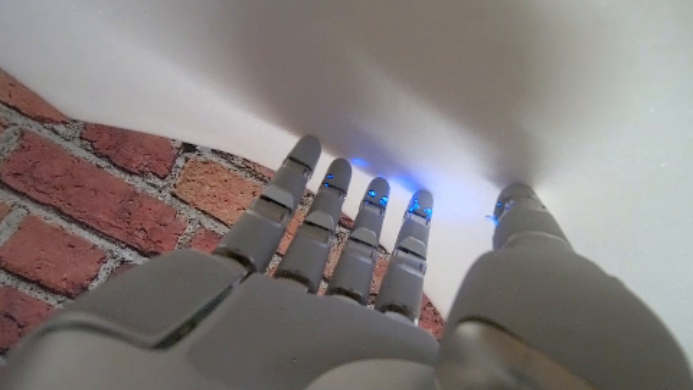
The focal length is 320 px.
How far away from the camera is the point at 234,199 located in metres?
0.40

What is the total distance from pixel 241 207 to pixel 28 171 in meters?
0.21

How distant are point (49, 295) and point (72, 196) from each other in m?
0.10

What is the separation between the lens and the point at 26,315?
35.0 centimetres

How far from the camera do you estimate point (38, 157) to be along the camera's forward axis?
0.37m

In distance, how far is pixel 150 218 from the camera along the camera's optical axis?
0.38 metres

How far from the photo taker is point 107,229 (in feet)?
1.22

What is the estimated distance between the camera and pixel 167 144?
39.2cm

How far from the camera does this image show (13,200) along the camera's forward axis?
0.36 metres

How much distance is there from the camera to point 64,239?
0.36m

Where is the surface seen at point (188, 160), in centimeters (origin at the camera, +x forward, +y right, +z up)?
(39.5, -18.3, 3.6)

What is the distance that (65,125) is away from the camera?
37.6 centimetres

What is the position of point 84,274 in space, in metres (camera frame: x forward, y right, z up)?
(0.364, -0.280, -0.080)

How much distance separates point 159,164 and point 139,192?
35 mm

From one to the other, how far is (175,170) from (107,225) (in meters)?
0.09

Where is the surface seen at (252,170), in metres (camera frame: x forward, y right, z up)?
(0.406, -0.112, 0.026)
